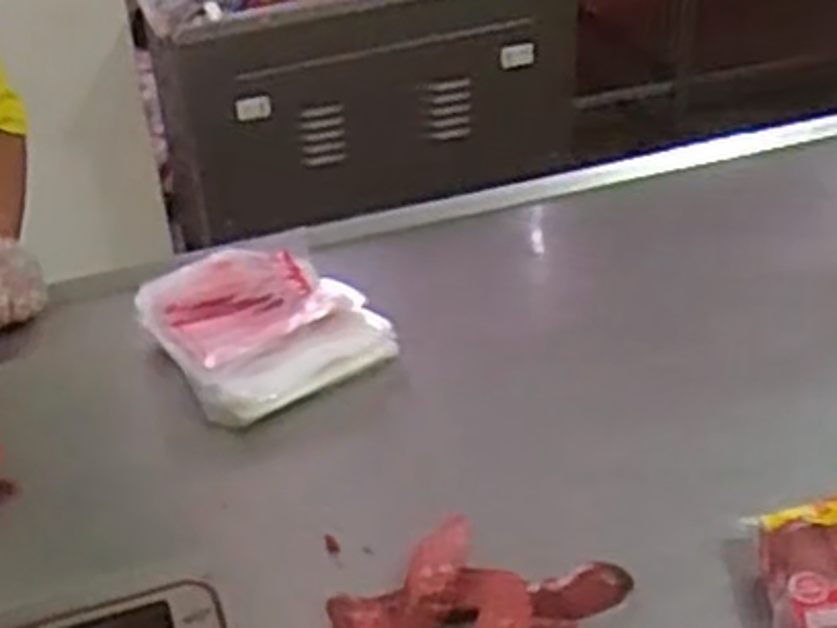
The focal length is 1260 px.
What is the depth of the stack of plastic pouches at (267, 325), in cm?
109.0
